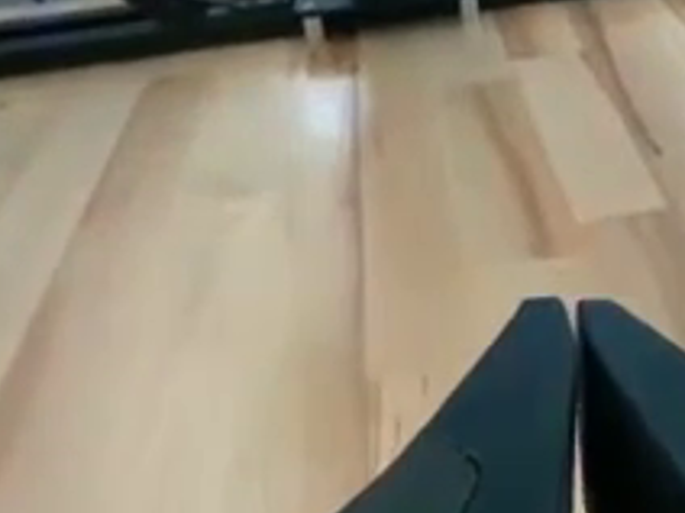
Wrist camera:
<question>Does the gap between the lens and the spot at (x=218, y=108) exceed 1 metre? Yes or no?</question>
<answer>no</answer>
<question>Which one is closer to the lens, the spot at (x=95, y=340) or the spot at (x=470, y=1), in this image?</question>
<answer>The spot at (x=95, y=340) is nearer.</answer>
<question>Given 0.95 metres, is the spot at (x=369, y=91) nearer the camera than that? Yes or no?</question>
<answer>yes</answer>
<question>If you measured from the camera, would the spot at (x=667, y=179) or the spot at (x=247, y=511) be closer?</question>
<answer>The spot at (x=247, y=511) is in front.</answer>
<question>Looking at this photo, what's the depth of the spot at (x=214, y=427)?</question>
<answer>The depth is 0.376 metres.</answer>
